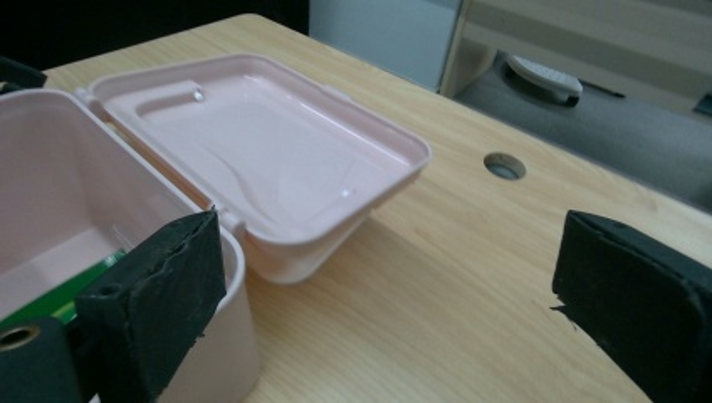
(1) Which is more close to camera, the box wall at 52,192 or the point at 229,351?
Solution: the point at 229,351
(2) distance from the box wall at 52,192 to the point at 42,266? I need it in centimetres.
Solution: about 6.1 cm
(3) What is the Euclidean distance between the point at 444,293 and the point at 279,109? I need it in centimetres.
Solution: about 21.4 cm
